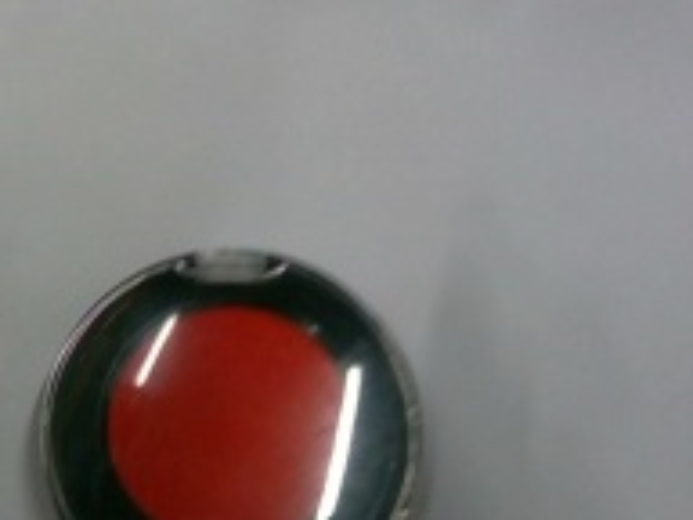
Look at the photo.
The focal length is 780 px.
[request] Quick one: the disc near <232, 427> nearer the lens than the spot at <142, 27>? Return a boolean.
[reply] true
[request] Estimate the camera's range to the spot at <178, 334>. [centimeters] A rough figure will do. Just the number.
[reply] 13
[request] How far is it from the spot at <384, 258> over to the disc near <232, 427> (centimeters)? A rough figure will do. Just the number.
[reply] 5
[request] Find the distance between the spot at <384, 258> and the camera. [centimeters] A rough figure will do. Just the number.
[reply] 16
